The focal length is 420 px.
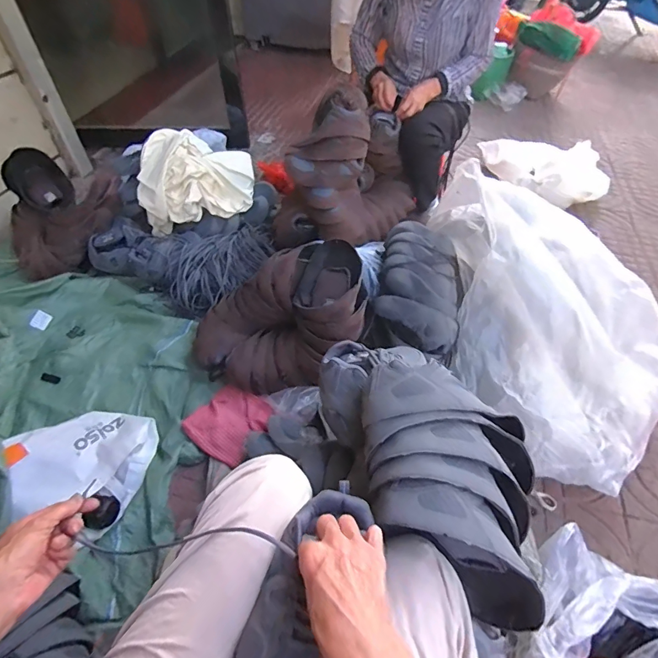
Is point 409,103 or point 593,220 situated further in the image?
point 593,220

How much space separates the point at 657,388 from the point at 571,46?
5.982 feet

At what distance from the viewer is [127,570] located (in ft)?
2.521

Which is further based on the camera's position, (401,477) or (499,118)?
(499,118)

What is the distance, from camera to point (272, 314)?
977 mm

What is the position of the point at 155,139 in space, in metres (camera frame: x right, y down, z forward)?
(-0.516, -0.562, 1.233)

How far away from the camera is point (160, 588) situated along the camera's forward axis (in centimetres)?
43.7

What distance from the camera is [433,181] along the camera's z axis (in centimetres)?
120.5

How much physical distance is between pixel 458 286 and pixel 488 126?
4.703 ft

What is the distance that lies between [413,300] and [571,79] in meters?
2.205

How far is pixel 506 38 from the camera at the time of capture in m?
2.192

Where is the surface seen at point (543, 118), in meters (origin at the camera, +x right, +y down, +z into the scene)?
(1.058, -1.040, 2.052)

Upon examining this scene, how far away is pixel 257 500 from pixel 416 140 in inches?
39.11

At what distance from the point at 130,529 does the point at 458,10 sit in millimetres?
1458

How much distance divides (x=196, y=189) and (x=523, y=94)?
1.736 metres

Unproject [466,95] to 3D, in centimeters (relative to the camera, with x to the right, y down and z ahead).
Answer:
(41.8, -70.8, 126.1)

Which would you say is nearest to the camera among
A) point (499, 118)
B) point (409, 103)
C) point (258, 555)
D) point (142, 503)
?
point (258, 555)

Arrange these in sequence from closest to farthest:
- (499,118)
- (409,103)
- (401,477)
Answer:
1. (401,477)
2. (409,103)
3. (499,118)

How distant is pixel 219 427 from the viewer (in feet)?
2.981

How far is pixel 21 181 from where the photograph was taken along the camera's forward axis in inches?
43.93

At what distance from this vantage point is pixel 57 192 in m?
1.201

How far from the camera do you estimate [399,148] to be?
1.124m

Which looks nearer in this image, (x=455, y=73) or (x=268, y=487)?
(x=268, y=487)
